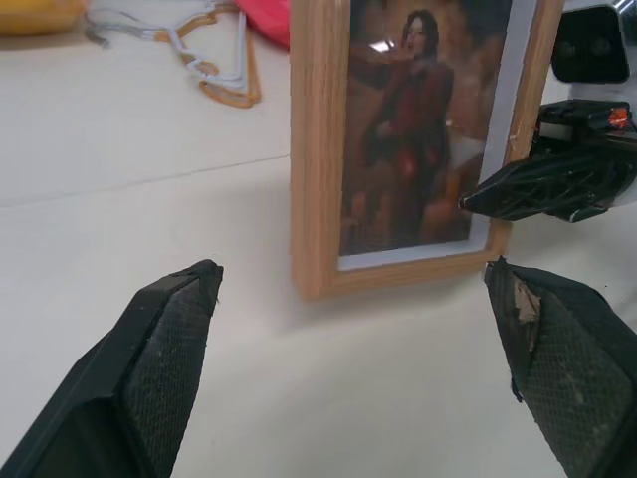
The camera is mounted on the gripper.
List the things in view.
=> Framed picture, clothes hangers, red object, yellow object, robot grippers, white table
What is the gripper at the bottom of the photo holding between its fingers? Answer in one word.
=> Nothing
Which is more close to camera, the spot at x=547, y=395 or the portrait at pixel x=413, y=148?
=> the spot at x=547, y=395
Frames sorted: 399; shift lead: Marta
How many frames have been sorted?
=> 399 frames
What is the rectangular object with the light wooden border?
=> It is a picture frame with a photo of a dark-haired person in it.
